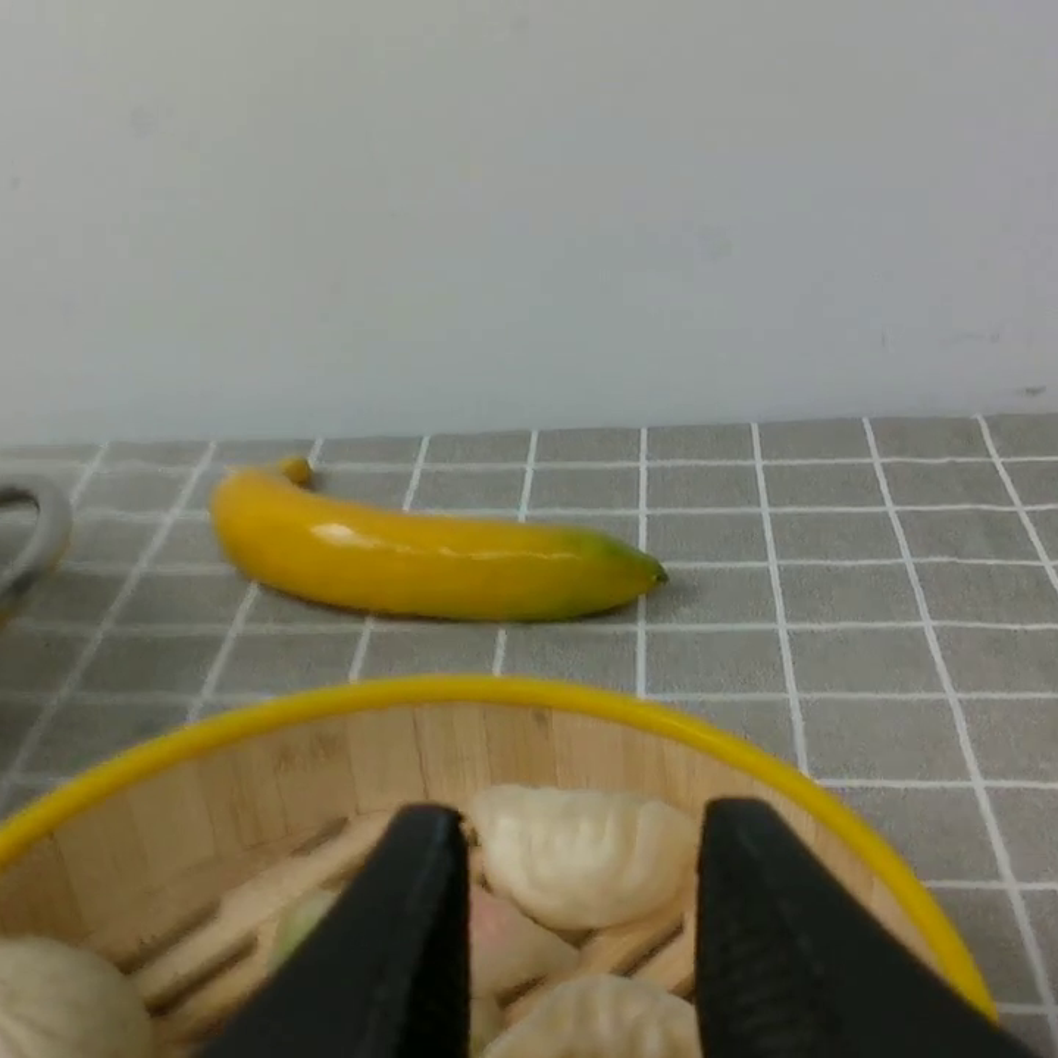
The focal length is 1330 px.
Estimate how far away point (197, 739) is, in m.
0.320
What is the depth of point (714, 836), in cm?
10.6
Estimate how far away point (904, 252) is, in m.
0.520
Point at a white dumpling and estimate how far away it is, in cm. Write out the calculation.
Position in the image: (587, 850)
Endpoints: (576, 927), (584, 790)
Size in pixels = sqrt((584 - 576)^2 + (927 - 790)^2) = 137 px
Actual size: about 3.3 cm
Distance from the camera = focal length * actual size / size in pixels = 1330 * 3.3 / 137 = 32.0 cm
